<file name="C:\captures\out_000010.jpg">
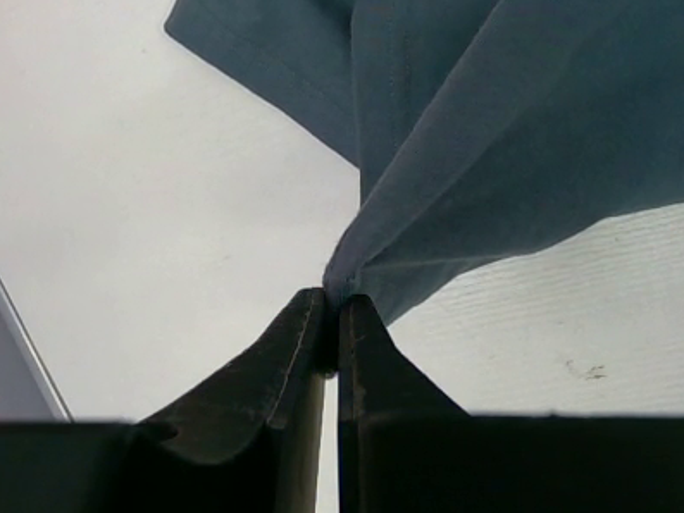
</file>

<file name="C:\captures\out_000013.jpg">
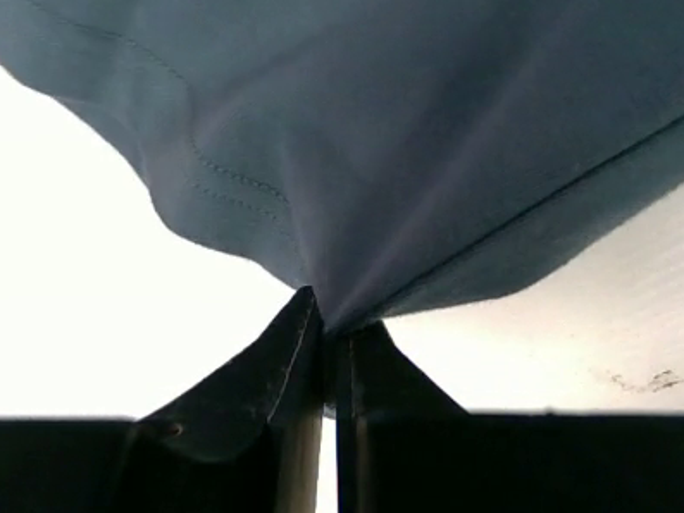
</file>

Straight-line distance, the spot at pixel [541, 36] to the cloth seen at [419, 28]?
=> 2.4 centimeters
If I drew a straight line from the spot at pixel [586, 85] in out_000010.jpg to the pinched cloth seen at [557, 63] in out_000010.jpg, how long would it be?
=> 1.4 centimeters
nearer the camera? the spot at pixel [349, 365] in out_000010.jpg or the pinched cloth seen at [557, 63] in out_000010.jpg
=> The spot at pixel [349, 365] in out_000010.jpg
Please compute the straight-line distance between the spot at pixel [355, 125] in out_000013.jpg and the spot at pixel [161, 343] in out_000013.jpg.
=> 12.7 centimeters
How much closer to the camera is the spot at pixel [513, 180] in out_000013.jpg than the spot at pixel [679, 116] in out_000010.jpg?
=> 10.5 centimeters
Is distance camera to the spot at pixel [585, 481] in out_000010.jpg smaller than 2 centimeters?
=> No
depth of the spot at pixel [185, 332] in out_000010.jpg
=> 35.3 centimeters
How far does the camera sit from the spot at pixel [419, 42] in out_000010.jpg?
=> 25.3 centimeters
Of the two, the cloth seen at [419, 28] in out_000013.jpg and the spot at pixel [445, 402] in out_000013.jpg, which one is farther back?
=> The cloth seen at [419, 28] in out_000013.jpg
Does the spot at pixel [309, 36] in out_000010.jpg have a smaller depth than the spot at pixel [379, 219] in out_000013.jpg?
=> No
